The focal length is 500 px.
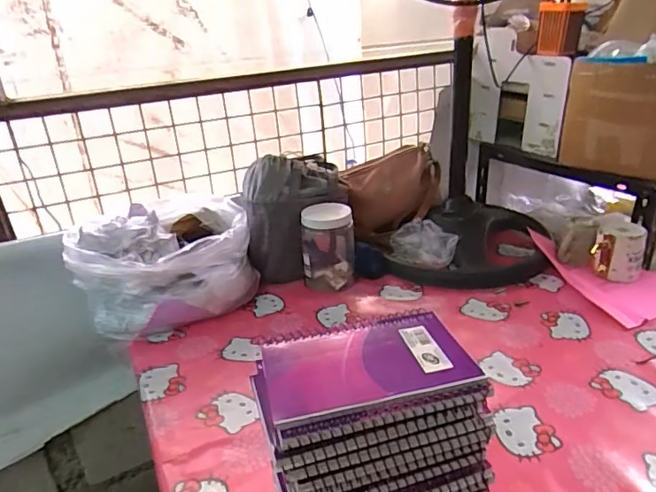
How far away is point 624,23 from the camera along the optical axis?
0.994 m

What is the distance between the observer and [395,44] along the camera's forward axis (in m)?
2.687

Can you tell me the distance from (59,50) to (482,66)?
129.2cm

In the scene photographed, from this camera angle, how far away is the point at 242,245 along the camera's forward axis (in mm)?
929

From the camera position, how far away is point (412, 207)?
1119 millimetres

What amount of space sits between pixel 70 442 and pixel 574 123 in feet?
4.069

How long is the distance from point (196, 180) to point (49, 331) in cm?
41.0

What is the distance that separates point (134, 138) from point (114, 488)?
40.06 inches

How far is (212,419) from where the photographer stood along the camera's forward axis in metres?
0.691

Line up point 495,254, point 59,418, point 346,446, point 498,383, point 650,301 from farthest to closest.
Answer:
point 495,254 > point 59,418 > point 650,301 > point 498,383 > point 346,446

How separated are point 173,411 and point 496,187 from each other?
3.799ft

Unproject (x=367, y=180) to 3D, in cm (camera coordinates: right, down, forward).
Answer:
(8.9, -14.6, 113.3)

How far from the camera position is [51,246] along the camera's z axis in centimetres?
93.1

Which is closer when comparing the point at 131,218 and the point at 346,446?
the point at 346,446

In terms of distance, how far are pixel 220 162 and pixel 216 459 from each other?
646 millimetres

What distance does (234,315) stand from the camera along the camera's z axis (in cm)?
92.9

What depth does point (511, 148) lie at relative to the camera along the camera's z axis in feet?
3.993

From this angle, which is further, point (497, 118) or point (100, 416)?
point (497, 118)

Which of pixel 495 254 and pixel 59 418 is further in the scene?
pixel 495 254

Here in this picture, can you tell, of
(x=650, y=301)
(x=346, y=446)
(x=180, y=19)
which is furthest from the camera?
(x=180, y=19)

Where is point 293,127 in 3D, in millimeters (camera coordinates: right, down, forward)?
(-78, -266, 1133)

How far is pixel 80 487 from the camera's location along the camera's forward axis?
1081 millimetres

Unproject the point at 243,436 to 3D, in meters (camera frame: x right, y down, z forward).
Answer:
(-0.110, 0.250, 0.661)
